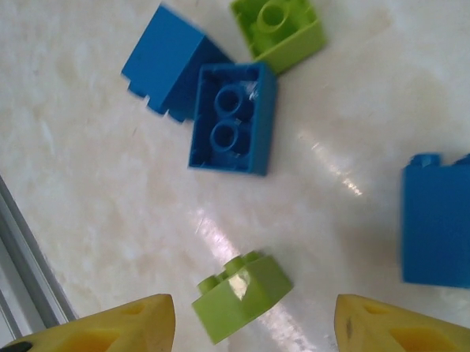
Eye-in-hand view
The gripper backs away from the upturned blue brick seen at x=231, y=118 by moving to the right.
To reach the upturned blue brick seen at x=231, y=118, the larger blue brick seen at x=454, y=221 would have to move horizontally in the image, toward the left.
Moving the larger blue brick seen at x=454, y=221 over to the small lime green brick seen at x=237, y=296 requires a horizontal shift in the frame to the left.
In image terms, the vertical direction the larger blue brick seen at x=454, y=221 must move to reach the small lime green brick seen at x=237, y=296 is down.
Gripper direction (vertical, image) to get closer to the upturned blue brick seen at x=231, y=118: up.
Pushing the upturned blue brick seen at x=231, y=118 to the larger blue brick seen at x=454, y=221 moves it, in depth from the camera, closer
